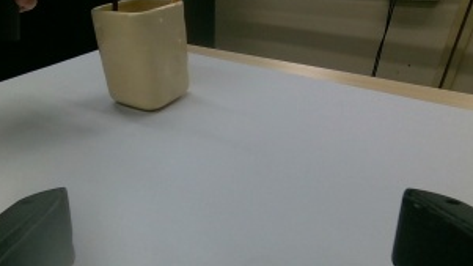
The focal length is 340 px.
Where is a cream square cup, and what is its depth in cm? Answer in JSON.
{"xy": [140, 32], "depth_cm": 34.7}
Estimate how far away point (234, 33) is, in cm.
172.9
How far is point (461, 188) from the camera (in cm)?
26.1
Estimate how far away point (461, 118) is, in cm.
34.6
